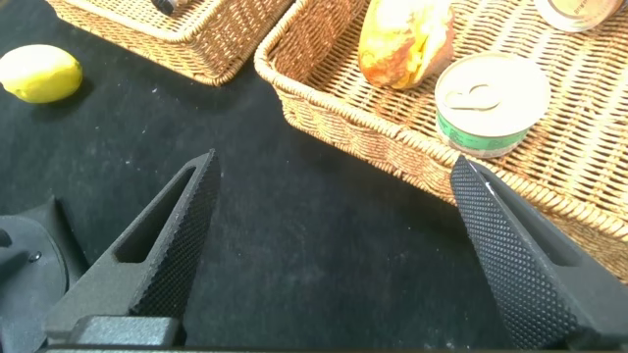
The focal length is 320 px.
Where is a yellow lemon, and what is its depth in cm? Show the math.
Location: (39, 74)
Opposite edges: (41, 44), (41, 103)
Size in pixels = 103 - 44 = 59 px
True size ≈ 6.9 cm
Distance = focal length × true size / size in pixels = 320 × 6.9 / 59 = 37.4 cm
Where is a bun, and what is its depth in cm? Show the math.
Location: (402, 39)
Opposite edges: (358, 44), (450, 44)
Size in pixels = 450 - 358 = 92 px
True size ≈ 6.5 cm
Distance = focal length × true size / size in pixels = 320 × 6.5 / 92 = 22.6 cm
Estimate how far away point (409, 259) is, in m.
0.220
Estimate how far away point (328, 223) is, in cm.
24.7
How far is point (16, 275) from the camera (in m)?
0.267
